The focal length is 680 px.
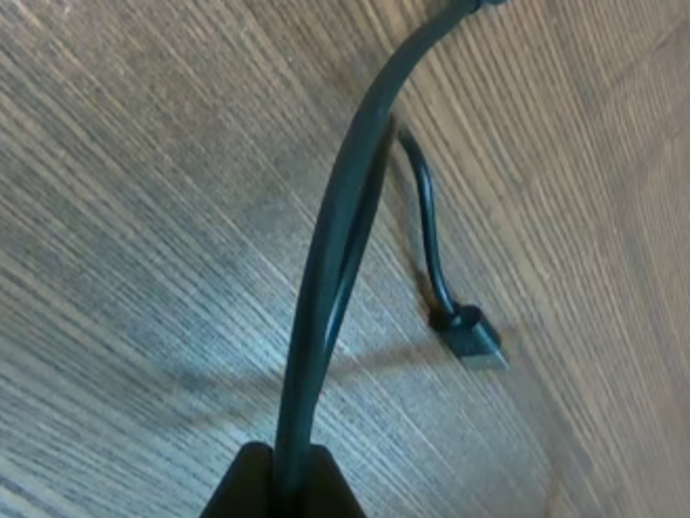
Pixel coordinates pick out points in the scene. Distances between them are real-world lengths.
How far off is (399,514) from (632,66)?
6.24 inches

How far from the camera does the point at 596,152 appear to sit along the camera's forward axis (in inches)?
8.54

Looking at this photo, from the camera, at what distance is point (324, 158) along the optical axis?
0.157 meters

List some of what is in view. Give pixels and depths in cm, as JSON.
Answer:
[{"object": "small plug", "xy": [468, 342], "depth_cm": 21.0}]

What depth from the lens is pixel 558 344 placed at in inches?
9.58

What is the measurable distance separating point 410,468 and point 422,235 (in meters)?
0.081

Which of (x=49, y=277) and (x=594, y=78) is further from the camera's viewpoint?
(x=594, y=78)

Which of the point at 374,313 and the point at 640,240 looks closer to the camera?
the point at 374,313

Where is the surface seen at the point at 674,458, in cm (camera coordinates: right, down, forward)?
(15.6, 9.5, 33.9)

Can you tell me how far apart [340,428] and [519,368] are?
73mm

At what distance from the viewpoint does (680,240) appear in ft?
0.874

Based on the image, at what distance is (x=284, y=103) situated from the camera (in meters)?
0.146

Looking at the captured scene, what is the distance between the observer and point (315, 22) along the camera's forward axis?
143 millimetres

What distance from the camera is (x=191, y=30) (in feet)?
0.422

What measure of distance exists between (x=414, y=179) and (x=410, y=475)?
100 millimetres

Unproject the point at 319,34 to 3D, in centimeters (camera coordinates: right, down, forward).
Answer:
(-0.6, -4.8, 14.5)

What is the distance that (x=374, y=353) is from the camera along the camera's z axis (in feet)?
0.627

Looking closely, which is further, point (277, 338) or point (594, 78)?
point (594, 78)
